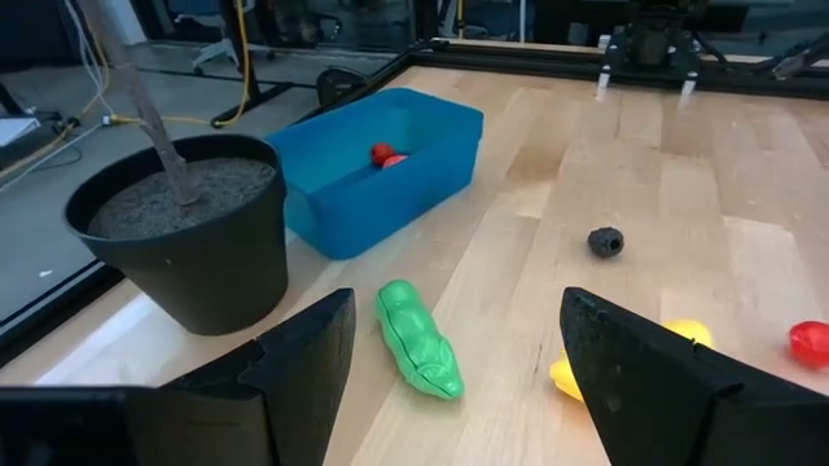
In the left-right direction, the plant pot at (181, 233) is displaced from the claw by 12.9 cm left.
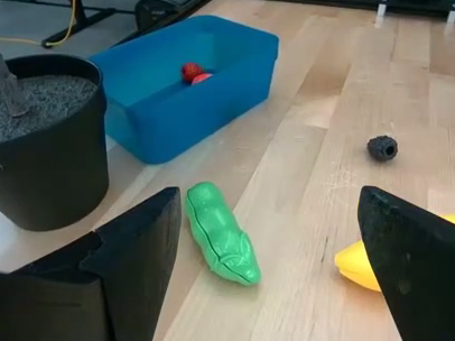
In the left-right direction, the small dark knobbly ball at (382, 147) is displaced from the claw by 11.6 cm right.
